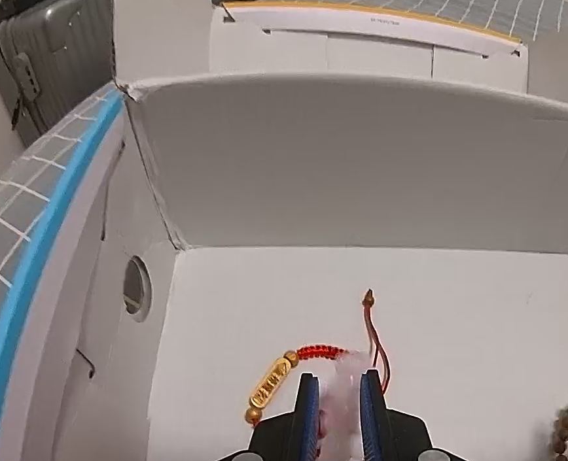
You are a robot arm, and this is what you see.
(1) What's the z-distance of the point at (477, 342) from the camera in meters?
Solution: 0.204 m.
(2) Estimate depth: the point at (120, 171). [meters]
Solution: 0.174 m.
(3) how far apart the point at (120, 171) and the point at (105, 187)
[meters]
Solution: 0.019 m.
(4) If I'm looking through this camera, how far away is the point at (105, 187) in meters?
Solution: 0.158 m.
